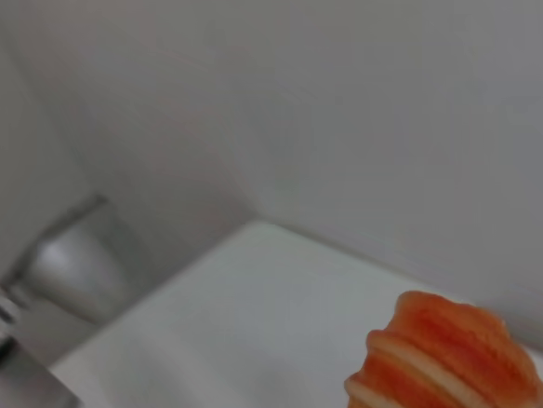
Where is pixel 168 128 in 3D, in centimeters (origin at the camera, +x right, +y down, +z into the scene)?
(-14.9, -11.0, 82.2)

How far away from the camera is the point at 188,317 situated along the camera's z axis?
2.247ft

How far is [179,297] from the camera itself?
2.397 ft

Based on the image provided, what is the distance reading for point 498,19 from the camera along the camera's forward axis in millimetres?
343

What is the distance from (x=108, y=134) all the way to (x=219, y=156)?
1.233ft

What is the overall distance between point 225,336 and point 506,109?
15.13 inches

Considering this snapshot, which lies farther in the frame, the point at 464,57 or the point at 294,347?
the point at 294,347

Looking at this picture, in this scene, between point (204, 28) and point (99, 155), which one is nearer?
point (204, 28)

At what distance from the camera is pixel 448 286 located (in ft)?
1.802

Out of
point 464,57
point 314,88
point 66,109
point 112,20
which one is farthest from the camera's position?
point 66,109

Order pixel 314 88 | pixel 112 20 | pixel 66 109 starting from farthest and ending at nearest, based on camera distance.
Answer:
pixel 66 109, pixel 112 20, pixel 314 88

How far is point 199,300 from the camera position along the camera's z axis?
707 mm

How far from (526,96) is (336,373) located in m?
0.292

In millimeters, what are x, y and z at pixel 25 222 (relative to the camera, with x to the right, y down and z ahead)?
(-538, 40, 1252)

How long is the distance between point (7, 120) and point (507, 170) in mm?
1049

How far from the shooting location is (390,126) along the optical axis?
0.474 metres

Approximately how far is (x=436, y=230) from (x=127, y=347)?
39.0 cm

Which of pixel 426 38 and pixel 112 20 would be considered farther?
pixel 112 20

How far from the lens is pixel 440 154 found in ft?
1.474

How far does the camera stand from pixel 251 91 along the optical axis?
0.600 meters

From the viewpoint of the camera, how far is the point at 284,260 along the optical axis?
71.4 cm

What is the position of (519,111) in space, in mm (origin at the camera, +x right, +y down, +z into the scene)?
(163, -61, 372)

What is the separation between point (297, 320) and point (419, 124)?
0.260m
